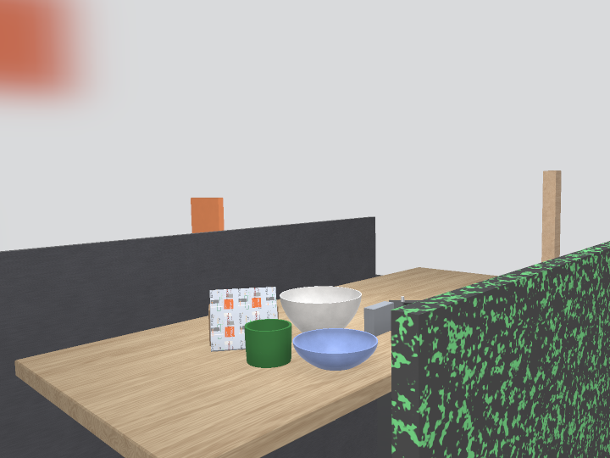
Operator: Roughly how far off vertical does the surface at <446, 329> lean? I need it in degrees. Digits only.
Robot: 0
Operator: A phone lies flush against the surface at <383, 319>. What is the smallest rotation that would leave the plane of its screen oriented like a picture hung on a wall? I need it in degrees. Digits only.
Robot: 0
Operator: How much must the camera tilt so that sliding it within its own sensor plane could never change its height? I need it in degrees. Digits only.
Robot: 85
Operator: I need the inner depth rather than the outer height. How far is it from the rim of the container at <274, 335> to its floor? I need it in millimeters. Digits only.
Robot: 60
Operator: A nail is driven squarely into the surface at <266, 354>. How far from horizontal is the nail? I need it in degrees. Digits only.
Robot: 3
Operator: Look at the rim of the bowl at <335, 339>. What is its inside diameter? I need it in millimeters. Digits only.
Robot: 139
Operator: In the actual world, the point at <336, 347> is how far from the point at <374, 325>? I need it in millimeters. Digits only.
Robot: 120
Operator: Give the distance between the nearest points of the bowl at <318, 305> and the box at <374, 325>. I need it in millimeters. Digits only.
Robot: 10
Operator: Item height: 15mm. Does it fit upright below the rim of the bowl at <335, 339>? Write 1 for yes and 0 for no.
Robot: 1
